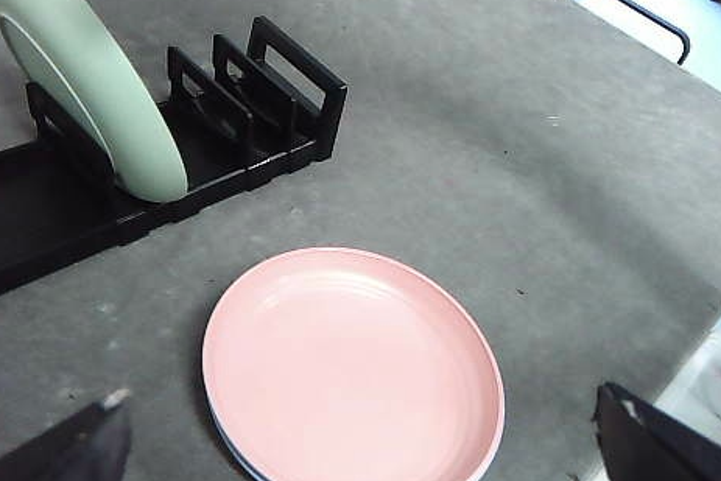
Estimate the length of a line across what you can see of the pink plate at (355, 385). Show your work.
True size ≈ 20.0 cm
Opposite edges: (213, 313), (494, 453)
Size in the image = √((494 − 213)² + (453 − 313)²) = 314 px
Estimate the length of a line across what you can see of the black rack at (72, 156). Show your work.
True size ≈ 11.8 cm
Opposite edges: (45, 91), (112, 247)
Size in the image = √((112 − 45)² + (247 − 91)²) = 170 px
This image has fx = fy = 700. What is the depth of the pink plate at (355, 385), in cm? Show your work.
Distance from the camera = focal length × true size / size in the image = 700 × 20.0 / 314 = 44.6 cm
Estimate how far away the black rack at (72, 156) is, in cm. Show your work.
Distance from the camera = focal length × true size / size in the image = 700 × 11.8 / 170 = 48.6 cm
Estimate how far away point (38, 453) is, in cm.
9.9
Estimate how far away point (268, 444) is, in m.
0.435
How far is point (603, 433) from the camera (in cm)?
11.9
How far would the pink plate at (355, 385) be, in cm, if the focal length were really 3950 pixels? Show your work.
Distance from the camera = focal length × true size / size in the image = 3950 × 20.0 / 314 = 251.6 cm
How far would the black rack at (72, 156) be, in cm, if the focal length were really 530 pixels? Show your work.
Distance from the camera = focal length × true size / size in the image = 530 × 11.8 / 170 = 36.8 cm
